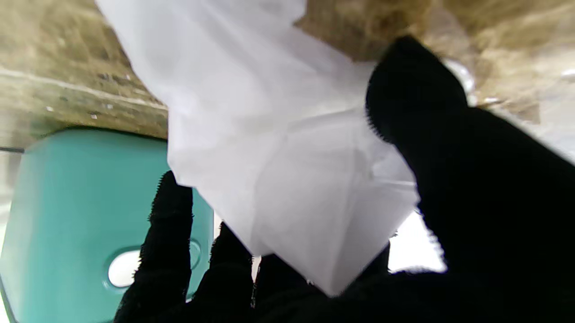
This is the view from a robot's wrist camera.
closer: pixel (311,52) or pixel (92,217) = Pixel (311,52)
pixel (265,39) depth = 3 inches
depth of pixel (55,227) = 7 inches
estimated depth of pixel (87,277) = 7 inches
pixel (92,217) / pixel (55,227) distance = 1 inch
pixel (87,277) ↔ pixel (97,151) distance = 4 inches
depth at pixel (72,116) = 7 inches
pixel (97,151) depth value = 7 inches
